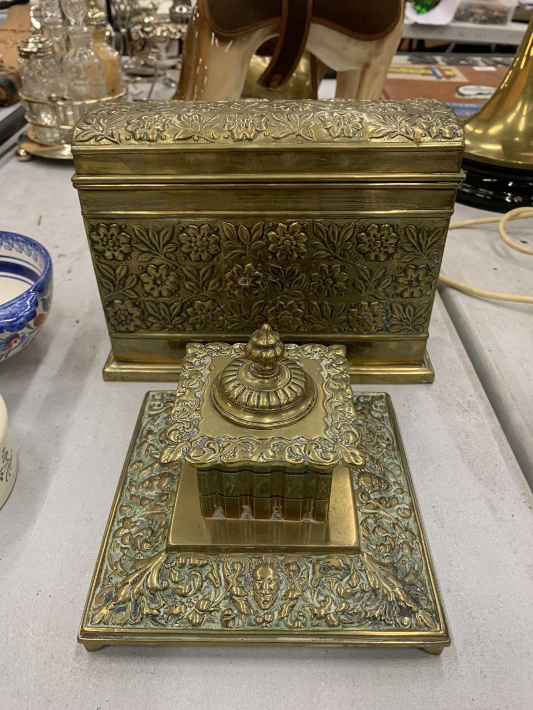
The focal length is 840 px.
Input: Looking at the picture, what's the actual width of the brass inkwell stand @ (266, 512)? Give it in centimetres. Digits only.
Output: 17.2
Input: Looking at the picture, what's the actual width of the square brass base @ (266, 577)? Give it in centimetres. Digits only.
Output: 18.0
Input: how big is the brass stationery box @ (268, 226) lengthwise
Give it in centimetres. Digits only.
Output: 22.7
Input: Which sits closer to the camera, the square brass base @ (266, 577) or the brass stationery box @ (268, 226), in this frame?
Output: square brass base
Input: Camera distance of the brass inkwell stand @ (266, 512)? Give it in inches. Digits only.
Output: 18.4
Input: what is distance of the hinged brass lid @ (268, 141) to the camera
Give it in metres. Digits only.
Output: 0.504
